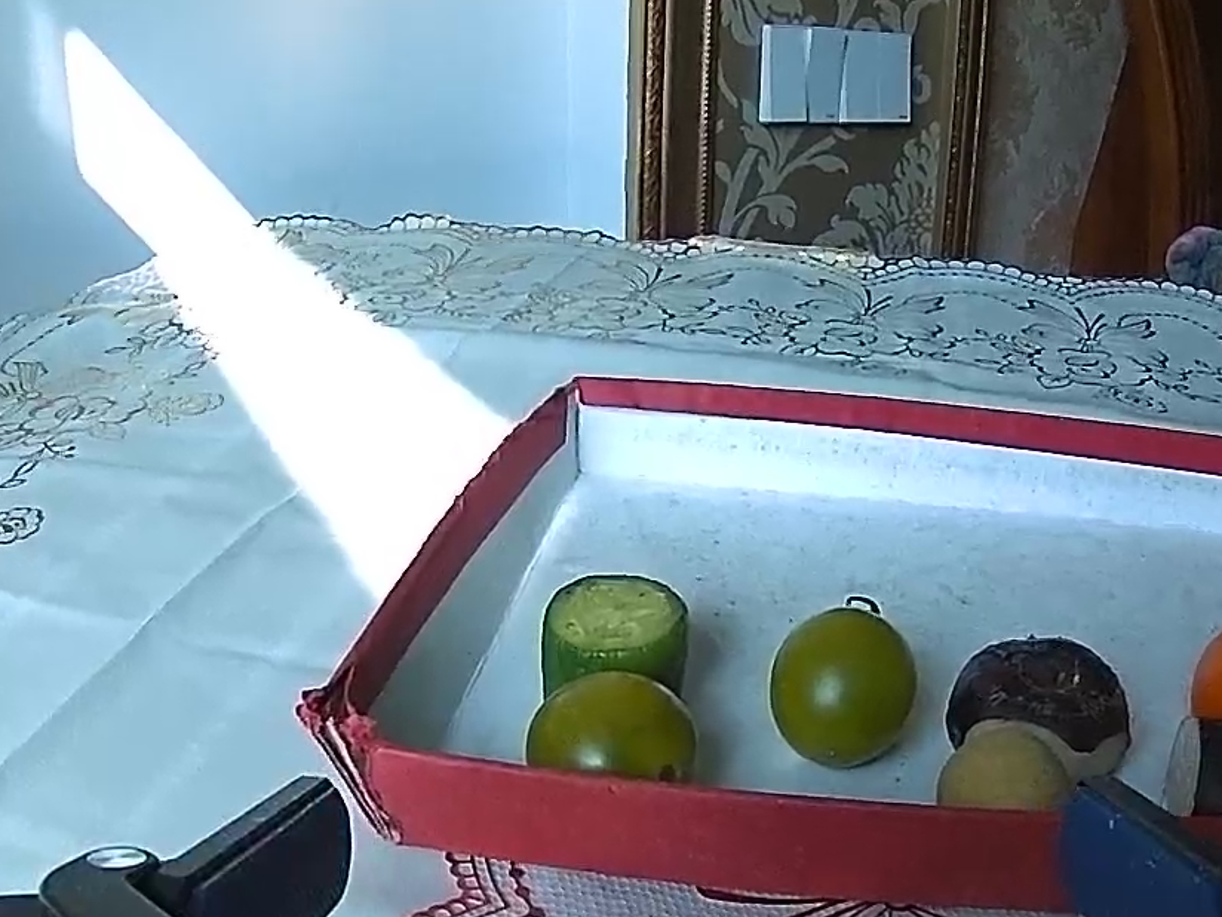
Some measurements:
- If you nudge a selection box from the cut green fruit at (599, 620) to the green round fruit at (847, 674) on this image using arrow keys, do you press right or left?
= right
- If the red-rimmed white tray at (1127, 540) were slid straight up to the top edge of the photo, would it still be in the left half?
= no
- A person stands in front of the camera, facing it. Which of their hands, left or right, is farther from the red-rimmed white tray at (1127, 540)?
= right
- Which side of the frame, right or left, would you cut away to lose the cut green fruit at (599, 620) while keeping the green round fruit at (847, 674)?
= left
